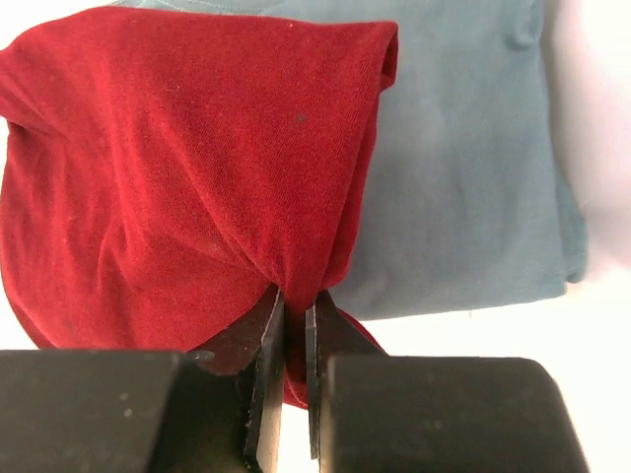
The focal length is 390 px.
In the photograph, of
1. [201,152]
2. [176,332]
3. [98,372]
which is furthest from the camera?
[176,332]

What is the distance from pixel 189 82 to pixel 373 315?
152 millimetres

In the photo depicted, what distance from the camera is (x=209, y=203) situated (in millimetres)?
138

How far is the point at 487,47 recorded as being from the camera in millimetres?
214

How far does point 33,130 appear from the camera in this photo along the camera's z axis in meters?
0.216

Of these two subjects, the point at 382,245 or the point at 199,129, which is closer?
the point at 199,129

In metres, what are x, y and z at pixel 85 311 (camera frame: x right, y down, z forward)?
(-0.116, 0.035, 0.192)

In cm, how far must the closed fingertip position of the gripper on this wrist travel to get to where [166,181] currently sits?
6.6

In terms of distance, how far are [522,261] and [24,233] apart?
289mm

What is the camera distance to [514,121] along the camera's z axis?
0.701 feet

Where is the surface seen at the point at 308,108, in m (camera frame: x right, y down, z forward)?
(-0.003, -0.047, 0.135)

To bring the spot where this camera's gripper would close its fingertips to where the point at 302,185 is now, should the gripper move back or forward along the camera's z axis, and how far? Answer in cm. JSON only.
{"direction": "back", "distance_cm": 2.2}

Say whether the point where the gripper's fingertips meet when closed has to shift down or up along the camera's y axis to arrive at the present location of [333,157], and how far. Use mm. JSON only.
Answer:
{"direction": "up", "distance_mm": 45}

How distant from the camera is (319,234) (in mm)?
124

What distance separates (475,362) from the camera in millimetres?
33

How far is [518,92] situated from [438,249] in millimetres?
99

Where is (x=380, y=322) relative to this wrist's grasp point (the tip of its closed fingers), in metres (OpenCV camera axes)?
(0.047, 0.035, 0.098)

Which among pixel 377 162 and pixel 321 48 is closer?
pixel 321 48

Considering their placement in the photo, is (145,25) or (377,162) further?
(377,162)

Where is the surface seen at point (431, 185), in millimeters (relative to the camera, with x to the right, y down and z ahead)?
(65, -32, 216)

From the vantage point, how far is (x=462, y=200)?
21.6cm

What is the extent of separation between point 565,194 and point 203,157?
19.6 centimetres

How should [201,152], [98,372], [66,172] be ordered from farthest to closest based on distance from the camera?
[66,172]
[201,152]
[98,372]

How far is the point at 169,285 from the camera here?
0.544 ft

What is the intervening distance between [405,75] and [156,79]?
5.31 inches

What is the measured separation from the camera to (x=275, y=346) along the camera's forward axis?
0.099 meters
